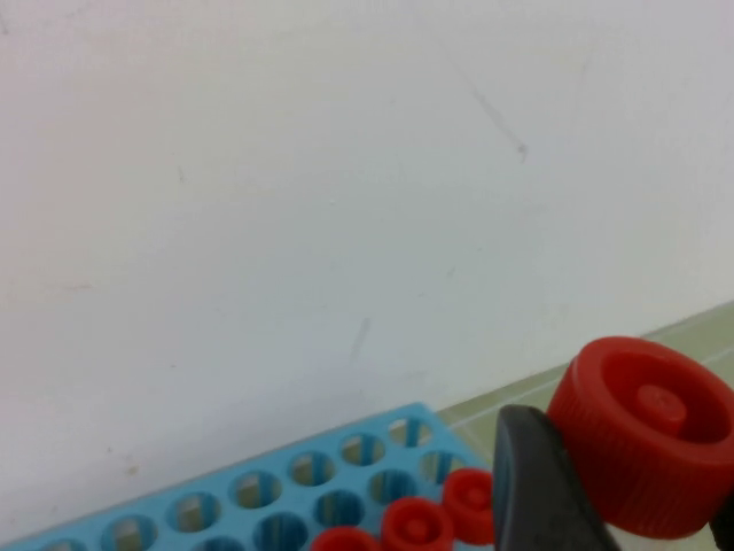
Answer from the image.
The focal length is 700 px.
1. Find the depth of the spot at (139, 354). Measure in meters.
Roughly 0.316 meters.
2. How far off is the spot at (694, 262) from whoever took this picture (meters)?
Roughly 0.541 meters.
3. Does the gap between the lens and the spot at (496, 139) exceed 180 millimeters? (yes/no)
Yes.
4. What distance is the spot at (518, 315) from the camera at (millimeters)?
Roughly 451 millimeters.
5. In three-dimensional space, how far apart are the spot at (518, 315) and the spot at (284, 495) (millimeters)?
Roughly 206 millimeters.
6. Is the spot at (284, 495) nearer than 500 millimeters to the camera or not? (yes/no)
Yes.
